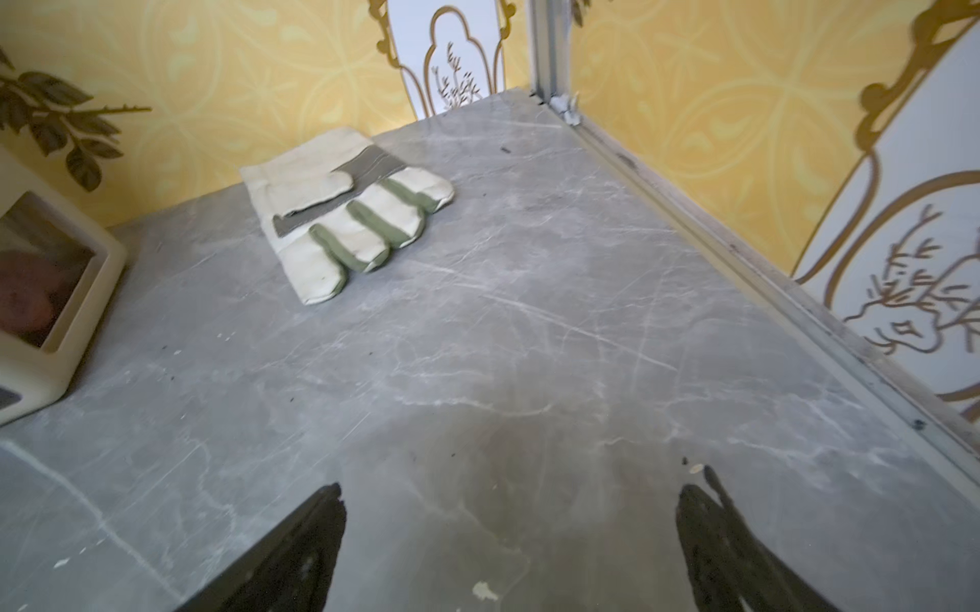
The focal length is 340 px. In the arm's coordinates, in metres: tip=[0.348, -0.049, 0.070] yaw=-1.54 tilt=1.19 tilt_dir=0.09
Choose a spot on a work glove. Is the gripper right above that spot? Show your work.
Work glove: at (345, 211)
Going straight down, the gripper lands at: (525, 547)
Offset right in the image ≈ -0.143 m
Offset up in the image ≈ 0.228 m
Image right, in the arm's axes = (cos(yaw), sin(yaw)) = (cos(-1.54), sin(-1.54)) = (0.031, -1.000)
Image up, in the arm's axes = (-sin(yaw), cos(yaw)) = (1.000, 0.031)
Move = offset right × image right + offset up × image up = -0.143 × (0.031, -1.000) + 0.228 × (1.000, 0.031) = (0.224, 0.150) m
New position = tip + move = (0.348, -0.049) + (0.224, 0.150) = (0.572, 0.101) m
Distance to move = √(0.224² + 0.150²) = 0.270 m
Lined up (within 0.02 m)? 0.270 ≥ 0.02, so no
